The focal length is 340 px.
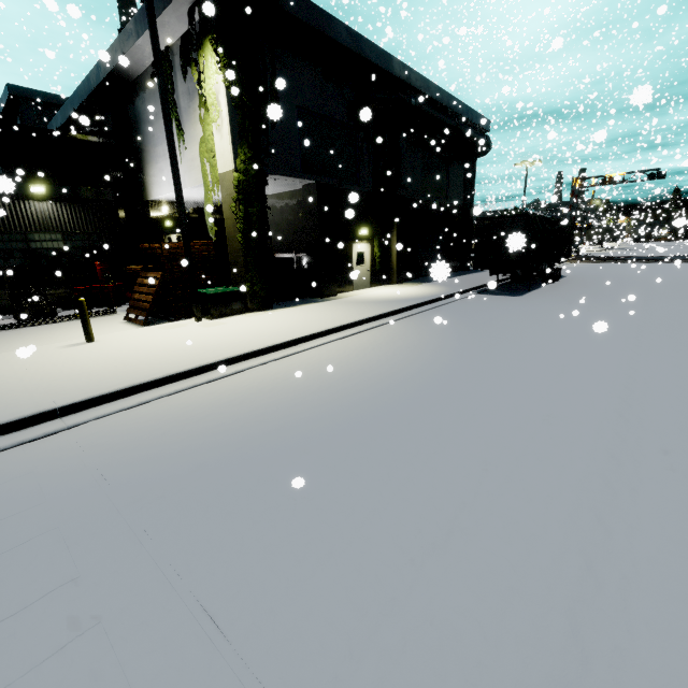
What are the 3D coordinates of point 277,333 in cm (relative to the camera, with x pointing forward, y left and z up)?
(962, 185, 29)

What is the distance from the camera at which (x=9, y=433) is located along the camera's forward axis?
16.7 feet

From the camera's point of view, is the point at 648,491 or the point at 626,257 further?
the point at 626,257

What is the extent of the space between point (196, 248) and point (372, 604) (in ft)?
42.1

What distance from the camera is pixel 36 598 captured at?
2.68 metres

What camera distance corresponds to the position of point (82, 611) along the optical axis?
8.45 ft

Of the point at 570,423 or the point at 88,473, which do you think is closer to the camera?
the point at 88,473

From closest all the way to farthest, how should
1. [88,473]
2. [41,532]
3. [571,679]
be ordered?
[571,679]
[41,532]
[88,473]

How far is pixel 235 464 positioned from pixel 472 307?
38.6 ft

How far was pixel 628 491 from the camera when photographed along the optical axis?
3.55 metres

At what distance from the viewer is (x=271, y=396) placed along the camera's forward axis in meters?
6.21

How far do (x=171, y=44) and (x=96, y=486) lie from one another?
16382mm

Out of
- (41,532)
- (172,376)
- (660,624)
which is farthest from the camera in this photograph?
(172,376)

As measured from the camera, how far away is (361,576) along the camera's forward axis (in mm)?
2764

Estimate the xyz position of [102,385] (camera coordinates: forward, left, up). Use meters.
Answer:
(6.32, 4.43, -0.76)

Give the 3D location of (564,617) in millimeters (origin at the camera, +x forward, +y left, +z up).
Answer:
(2404, -1544, -1912)

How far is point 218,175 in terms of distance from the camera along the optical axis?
40.1 feet

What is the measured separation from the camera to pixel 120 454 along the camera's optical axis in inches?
180

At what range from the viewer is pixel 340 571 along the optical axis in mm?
2807

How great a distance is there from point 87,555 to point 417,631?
287 centimetres

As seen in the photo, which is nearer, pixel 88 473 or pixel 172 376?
pixel 88 473

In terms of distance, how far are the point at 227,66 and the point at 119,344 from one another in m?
9.16

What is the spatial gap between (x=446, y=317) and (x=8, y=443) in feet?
37.1
